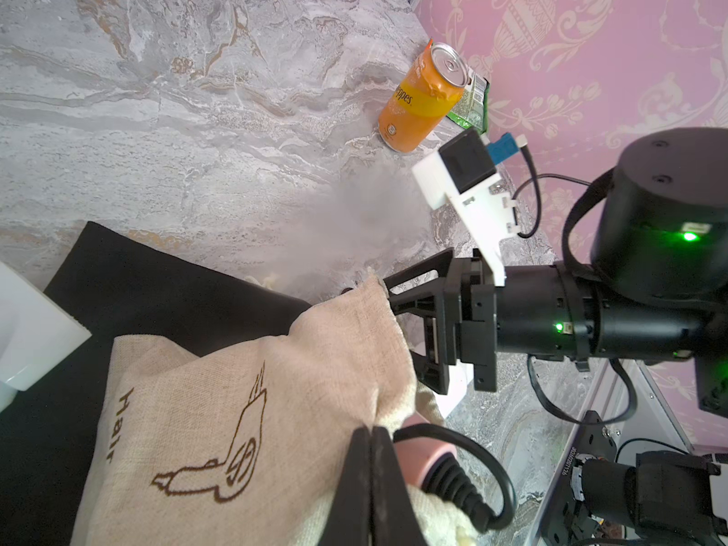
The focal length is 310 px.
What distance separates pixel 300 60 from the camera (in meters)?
0.390

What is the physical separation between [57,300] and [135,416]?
0.110 m

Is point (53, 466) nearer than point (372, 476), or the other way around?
point (372, 476)

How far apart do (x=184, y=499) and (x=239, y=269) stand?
7.30 inches

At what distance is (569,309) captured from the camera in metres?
0.180

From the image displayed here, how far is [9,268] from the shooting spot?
0.615 feet

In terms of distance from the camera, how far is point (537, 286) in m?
0.191

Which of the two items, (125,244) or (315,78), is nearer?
(125,244)

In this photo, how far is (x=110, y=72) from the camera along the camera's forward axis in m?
0.281

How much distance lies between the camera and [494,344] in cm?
17.6

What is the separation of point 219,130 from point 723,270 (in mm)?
379

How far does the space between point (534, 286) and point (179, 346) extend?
25.7 cm

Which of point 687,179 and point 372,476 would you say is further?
point 687,179

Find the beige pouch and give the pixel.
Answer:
(241, 401)

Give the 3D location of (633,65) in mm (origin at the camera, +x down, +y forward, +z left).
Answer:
(-281, 427, -389)

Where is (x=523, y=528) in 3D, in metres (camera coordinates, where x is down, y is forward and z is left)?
(0.279, 0.358, -0.187)

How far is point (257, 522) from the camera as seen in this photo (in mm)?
104

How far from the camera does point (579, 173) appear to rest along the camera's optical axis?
532 mm
